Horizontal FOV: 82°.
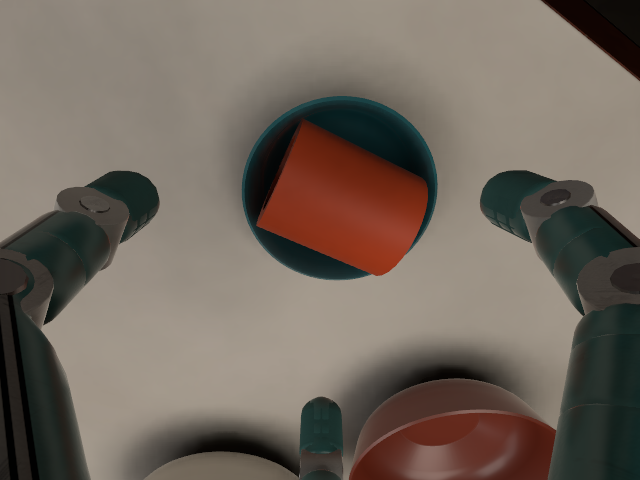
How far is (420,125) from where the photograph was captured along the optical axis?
257 mm

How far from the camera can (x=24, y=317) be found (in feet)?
0.199

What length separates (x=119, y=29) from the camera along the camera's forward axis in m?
0.229

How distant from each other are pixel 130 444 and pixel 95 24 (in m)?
0.420

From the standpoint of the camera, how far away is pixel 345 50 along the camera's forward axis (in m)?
0.235

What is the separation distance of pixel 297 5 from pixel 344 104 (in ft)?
0.241

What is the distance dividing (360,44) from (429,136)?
0.077m

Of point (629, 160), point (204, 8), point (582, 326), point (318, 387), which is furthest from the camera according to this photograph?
point (318, 387)

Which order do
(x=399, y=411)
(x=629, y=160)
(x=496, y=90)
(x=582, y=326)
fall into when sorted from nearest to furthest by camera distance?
1. (x=582, y=326)
2. (x=496, y=90)
3. (x=629, y=160)
4. (x=399, y=411)

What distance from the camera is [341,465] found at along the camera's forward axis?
0.467 feet

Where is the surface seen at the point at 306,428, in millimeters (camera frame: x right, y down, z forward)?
(-6, 79, 155)

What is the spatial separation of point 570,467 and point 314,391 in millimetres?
357

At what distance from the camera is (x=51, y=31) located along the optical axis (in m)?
0.229

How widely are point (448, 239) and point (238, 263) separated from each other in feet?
0.567

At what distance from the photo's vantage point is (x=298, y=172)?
0.614ft

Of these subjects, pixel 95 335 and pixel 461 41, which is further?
pixel 95 335

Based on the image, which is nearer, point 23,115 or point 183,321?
point 23,115

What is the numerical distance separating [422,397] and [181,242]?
0.241 m

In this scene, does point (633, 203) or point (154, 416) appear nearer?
point (633, 203)

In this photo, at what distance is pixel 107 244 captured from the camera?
0.090 m

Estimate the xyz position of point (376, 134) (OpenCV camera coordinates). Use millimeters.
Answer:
(37, -69, 244)

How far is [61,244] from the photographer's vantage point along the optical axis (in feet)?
0.253

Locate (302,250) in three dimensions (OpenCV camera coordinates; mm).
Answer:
(-12, 7, 264)
